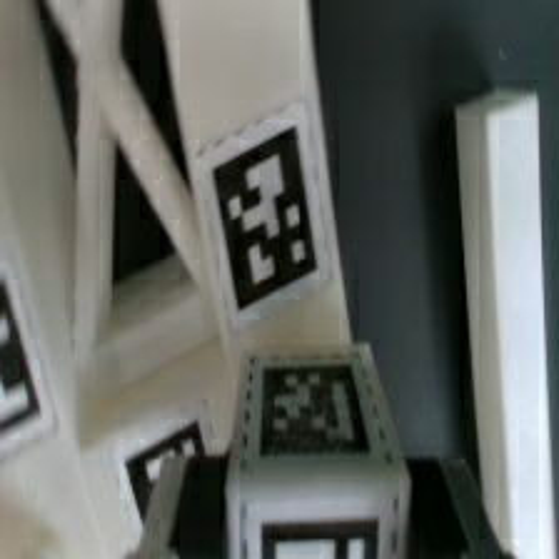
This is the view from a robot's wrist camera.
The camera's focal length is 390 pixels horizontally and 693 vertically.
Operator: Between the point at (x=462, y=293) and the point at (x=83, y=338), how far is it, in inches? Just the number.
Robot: 6.9
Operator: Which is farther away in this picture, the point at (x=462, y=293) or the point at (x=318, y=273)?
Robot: point at (x=462, y=293)
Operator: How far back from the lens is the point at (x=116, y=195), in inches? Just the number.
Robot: 7.4
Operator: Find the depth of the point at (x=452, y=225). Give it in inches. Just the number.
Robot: 7.8
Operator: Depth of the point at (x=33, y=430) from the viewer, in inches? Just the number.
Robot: 3.9
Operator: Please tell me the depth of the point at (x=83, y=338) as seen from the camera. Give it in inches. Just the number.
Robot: 4.1
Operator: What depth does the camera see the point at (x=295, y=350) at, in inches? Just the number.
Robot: 3.8
